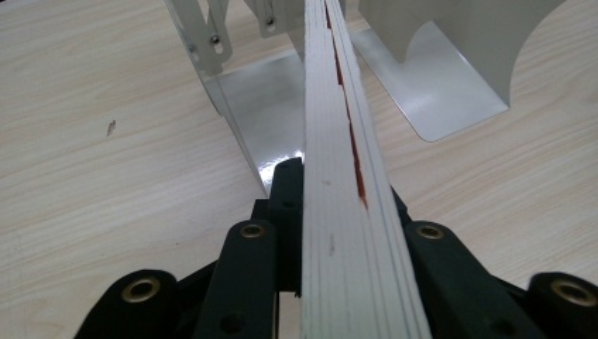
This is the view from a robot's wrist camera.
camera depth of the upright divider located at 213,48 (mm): 263
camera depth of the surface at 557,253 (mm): 210
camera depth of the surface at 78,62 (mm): 301
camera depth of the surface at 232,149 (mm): 254
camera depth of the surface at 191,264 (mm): 216
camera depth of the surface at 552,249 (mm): 212
